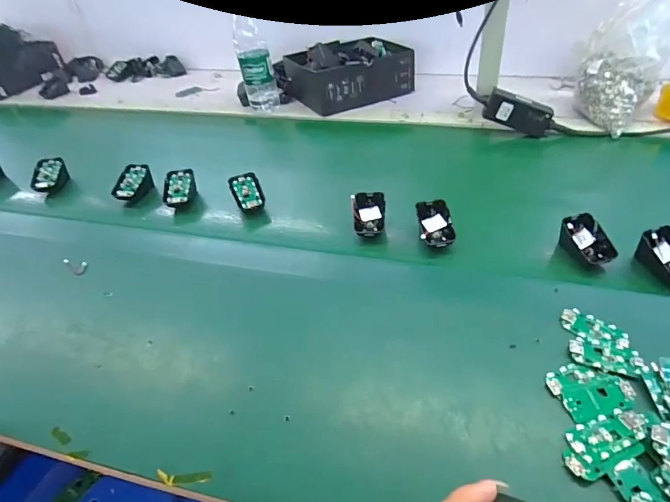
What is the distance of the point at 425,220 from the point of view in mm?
550

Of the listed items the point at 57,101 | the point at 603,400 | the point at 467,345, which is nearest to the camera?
the point at 603,400

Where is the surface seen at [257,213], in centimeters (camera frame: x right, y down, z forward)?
(-11.8, -5.8, 64.7)

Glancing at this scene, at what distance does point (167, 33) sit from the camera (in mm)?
1305

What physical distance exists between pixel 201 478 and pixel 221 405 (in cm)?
6.6

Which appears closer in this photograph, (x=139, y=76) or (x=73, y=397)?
(x=73, y=397)

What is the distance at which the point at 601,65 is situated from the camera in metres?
0.683

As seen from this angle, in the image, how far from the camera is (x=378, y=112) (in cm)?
86.9

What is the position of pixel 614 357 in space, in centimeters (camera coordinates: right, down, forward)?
(27.5, 10.5, 37.7)

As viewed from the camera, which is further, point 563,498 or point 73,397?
point 73,397

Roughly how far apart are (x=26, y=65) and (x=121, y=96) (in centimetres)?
33.8

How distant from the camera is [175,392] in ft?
1.429

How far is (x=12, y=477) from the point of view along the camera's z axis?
0.576 meters

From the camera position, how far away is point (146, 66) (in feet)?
4.029

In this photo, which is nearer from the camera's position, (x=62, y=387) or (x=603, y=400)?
(x=603, y=400)

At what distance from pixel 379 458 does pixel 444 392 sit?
87mm

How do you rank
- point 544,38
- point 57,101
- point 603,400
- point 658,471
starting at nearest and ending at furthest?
point 658,471 → point 603,400 → point 544,38 → point 57,101

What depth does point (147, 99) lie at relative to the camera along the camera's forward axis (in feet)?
3.574

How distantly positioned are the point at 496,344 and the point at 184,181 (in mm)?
535

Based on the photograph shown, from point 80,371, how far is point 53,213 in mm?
374

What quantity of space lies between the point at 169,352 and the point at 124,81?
1017 millimetres

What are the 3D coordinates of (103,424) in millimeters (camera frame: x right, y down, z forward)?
(-227, 172, 425)

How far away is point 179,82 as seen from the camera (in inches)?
45.15
